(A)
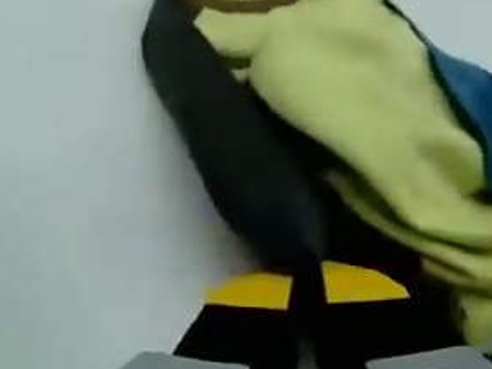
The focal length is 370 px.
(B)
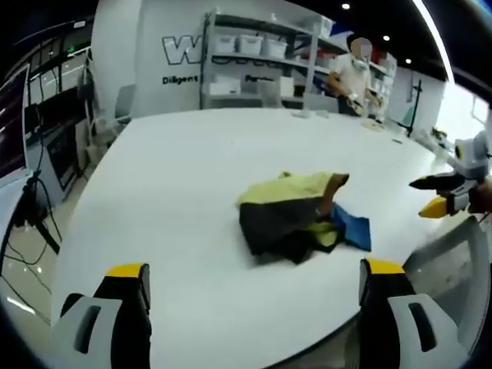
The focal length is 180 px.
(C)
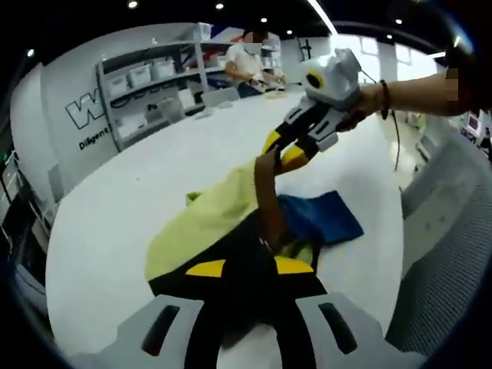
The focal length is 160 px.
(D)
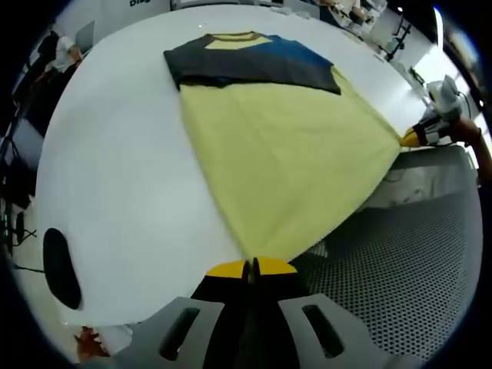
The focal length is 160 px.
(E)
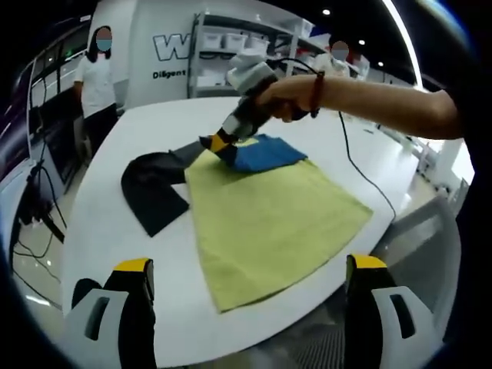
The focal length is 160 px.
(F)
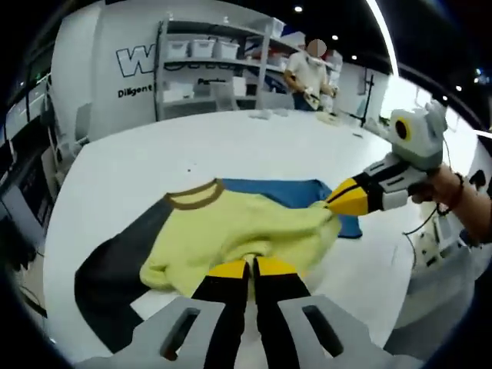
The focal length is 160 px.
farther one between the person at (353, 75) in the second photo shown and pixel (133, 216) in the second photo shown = person at (353, 75) in the second photo shown
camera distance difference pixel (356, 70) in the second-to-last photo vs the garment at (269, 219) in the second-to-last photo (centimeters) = 257.7
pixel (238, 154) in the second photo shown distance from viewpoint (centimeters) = 53.7
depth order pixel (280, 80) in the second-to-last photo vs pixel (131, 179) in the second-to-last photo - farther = pixel (131, 179) in the second-to-last photo
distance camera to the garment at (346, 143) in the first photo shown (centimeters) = 12.5
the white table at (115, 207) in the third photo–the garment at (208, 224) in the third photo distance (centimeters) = 33.4
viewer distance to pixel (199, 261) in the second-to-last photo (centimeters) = 19.4
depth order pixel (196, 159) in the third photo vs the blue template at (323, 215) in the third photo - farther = pixel (196, 159) in the third photo
